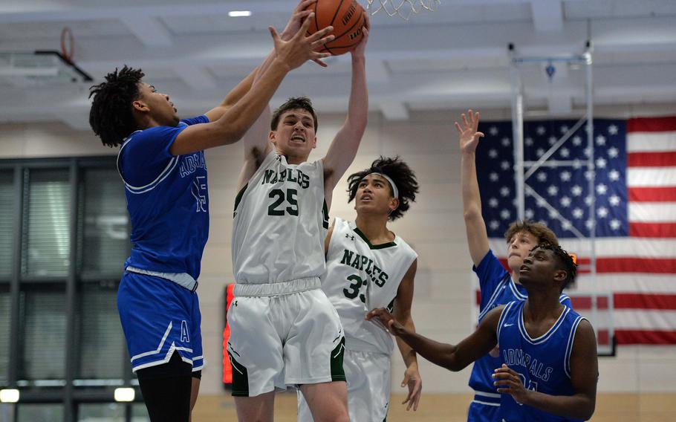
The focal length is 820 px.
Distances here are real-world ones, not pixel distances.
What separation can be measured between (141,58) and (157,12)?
190 cm

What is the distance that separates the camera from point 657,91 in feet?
39.6

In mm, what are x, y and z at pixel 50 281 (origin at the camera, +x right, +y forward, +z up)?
(-4407, 12562, -1086)

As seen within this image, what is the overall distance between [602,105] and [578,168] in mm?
1260

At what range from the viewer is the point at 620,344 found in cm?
1215

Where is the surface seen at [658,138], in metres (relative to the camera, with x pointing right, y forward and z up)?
(4.91, 12.58, 1.11)

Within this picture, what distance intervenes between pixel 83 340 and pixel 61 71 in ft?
13.9

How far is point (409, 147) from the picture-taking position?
43.7 ft

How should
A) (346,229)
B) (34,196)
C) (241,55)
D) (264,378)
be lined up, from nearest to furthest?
(264,378) < (346,229) < (241,55) < (34,196)

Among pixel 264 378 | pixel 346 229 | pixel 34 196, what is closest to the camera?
pixel 264 378

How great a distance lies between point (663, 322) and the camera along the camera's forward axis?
12.1 metres

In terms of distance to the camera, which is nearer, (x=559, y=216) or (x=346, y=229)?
(x=346, y=229)

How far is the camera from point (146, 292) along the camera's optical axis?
3.39 meters

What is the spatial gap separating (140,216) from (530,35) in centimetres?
790

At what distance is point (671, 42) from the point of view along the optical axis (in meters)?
10.2

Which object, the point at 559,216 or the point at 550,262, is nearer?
the point at 550,262

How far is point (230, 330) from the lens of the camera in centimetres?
386

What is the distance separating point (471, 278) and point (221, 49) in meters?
5.18

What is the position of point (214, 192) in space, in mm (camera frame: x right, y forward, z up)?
(-2050, 13602, 314)

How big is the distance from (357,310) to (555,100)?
8.65 metres

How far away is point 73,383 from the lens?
12328 mm

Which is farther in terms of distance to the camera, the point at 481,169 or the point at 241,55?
the point at 481,169

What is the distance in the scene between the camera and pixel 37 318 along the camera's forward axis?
41.2 feet
